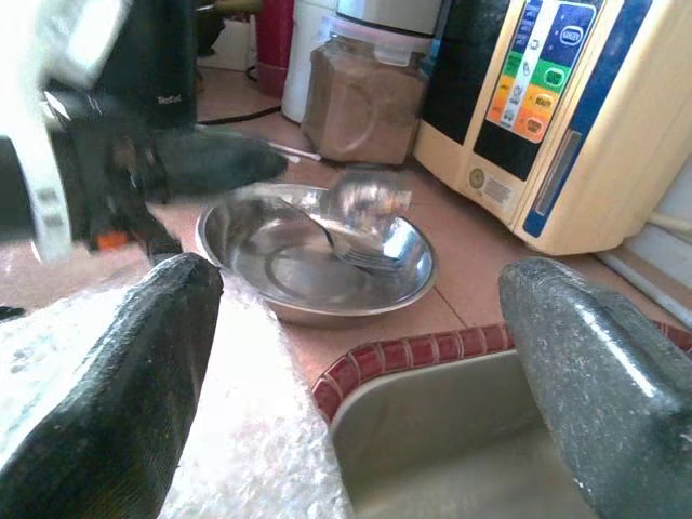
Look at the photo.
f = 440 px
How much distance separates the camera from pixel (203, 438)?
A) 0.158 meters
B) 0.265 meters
A)
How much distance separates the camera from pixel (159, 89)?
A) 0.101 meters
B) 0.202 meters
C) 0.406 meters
C)
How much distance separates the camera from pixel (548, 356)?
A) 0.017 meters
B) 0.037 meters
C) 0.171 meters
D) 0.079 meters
D)
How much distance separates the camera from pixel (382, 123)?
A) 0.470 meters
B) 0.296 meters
A)
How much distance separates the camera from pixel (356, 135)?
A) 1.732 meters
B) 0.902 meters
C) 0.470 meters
C)
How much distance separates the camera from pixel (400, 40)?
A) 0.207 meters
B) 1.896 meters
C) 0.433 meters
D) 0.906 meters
C)
